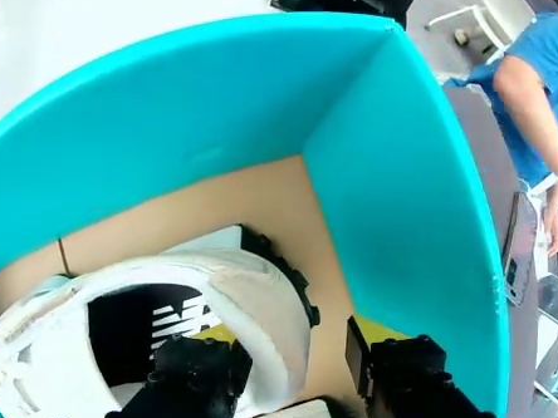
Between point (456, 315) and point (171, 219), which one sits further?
point (171, 219)

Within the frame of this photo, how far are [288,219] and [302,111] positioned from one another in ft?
0.286

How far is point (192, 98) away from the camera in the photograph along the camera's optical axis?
86 millimetres

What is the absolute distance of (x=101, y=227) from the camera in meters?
0.167

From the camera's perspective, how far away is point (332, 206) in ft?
0.583

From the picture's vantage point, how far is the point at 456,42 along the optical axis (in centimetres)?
144.1

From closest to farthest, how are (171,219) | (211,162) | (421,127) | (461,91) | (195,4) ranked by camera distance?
1. (421,127)
2. (211,162)
3. (171,219)
4. (461,91)
5. (195,4)

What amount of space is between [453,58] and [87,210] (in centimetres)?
216.0

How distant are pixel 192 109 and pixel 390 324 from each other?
0.161 m

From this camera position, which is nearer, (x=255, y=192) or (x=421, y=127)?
(x=421, y=127)

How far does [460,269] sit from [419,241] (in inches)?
0.94

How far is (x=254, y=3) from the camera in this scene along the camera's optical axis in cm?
58.1

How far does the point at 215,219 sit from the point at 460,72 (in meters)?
2.038

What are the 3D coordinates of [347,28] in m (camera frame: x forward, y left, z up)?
(0.069, -0.021, 0.059)

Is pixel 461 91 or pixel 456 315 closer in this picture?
pixel 456 315

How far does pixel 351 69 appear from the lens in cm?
9.6

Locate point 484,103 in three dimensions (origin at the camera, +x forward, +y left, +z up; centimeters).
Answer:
(27.9, -29.6, 16.1)

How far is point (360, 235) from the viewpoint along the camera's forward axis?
153mm

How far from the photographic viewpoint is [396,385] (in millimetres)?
58

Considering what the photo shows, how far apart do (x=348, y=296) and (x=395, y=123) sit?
144 millimetres

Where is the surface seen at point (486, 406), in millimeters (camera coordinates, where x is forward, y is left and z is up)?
(67, -95, -92)

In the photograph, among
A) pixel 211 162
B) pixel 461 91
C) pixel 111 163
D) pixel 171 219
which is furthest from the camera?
pixel 461 91

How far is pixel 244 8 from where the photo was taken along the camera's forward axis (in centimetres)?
58.9
